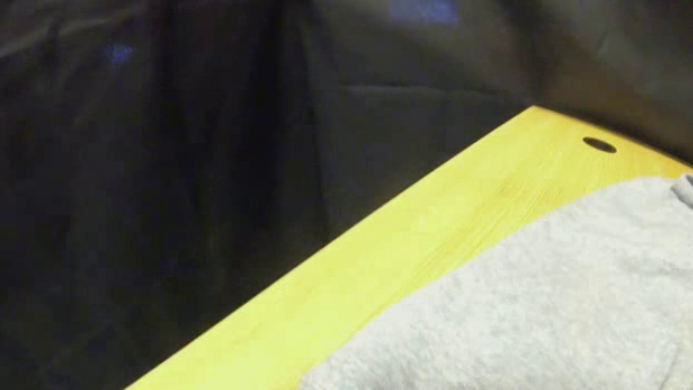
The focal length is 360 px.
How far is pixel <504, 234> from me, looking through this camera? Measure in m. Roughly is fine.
approximately 0.25 meters
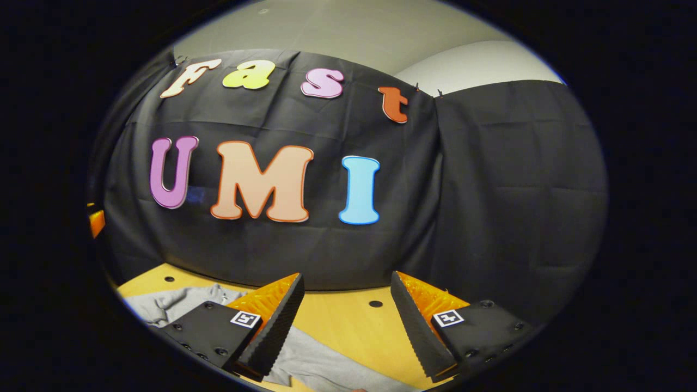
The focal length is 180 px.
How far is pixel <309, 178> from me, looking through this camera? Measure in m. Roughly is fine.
approximately 0.66 meters
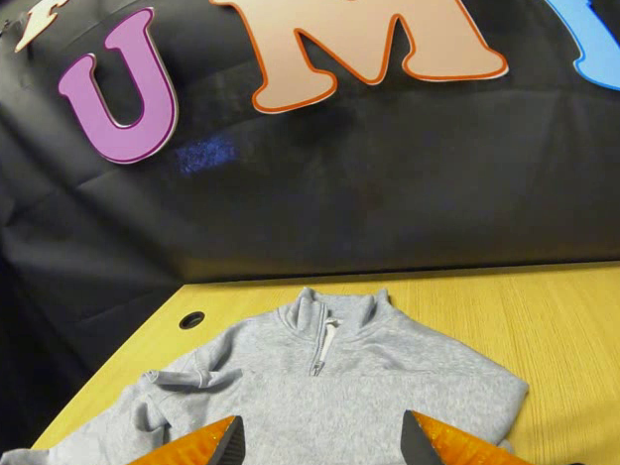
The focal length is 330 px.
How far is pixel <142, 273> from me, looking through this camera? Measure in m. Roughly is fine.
approximately 0.69 meters
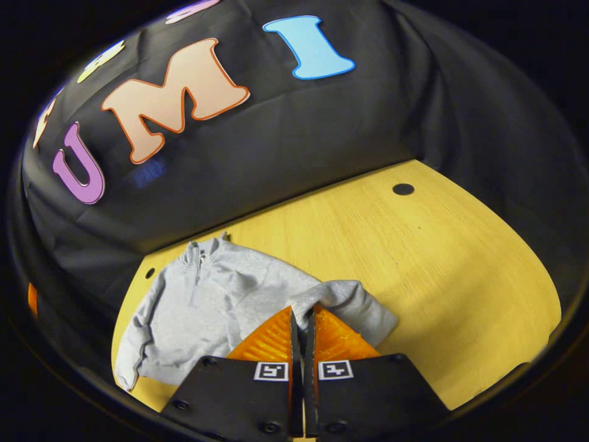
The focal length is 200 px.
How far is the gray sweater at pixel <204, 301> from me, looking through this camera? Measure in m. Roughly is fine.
approximately 0.37 meters
